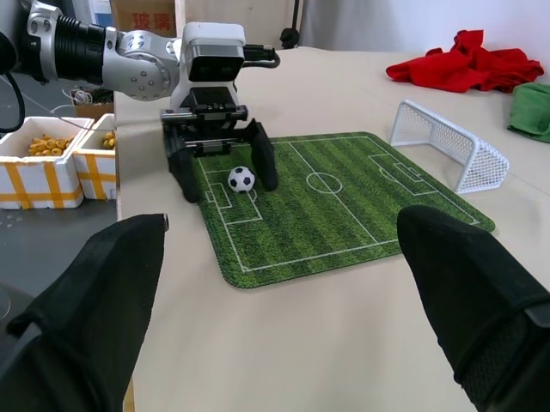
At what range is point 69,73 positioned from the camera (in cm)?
32.8

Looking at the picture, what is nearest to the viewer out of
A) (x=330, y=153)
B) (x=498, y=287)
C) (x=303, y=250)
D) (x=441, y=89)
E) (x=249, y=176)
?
(x=498, y=287)

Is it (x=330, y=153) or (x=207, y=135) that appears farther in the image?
(x=330, y=153)

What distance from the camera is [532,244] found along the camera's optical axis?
270 millimetres

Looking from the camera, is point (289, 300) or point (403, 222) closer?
point (403, 222)

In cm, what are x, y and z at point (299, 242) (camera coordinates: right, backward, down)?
(2.1, -24.8, 2.7)

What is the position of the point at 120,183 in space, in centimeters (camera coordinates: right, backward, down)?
(-13.0, -29.1, -1.9)

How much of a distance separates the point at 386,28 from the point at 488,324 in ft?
3.962

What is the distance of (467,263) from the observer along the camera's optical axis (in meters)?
0.068

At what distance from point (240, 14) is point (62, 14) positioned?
895mm

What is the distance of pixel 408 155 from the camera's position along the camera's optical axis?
38.9cm

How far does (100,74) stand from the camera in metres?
0.334

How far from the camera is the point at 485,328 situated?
6.4 centimetres

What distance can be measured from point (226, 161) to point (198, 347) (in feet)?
0.649

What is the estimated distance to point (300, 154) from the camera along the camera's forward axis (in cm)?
36.3

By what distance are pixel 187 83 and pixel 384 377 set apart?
10.45 inches

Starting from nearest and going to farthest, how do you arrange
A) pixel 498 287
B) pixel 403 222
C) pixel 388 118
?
pixel 498 287 → pixel 403 222 → pixel 388 118

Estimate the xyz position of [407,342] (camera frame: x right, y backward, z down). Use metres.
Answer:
(0.077, -0.188, 0.077)

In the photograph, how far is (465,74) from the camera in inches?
26.47

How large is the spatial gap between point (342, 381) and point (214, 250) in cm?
11.7

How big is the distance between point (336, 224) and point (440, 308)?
0.626 ft

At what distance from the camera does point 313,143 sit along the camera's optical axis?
38.8cm

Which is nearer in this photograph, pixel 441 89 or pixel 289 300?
pixel 289 300
